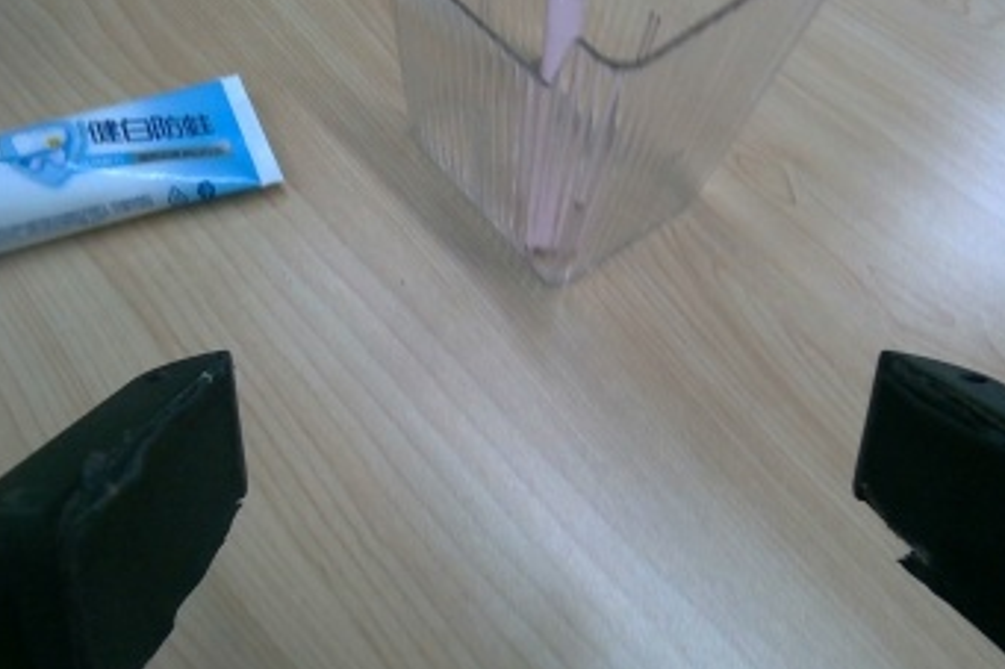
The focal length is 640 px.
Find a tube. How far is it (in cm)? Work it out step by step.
Pixel: (57, 166)
Edges: (47, 122), (76, 233)
Size in pixels = sqrt((76 - 47)**2 + (233 - 122)**2) = 115 px
Actual size ~ 4.1 cm
Depth = focal length * actual size / size in pixels = 640 * 4.1 / 115 = 22.8 cm
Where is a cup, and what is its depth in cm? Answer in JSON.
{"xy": [596, 107], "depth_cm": 15.5}
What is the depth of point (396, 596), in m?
0.189
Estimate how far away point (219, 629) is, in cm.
18.3
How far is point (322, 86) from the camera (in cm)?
28.0
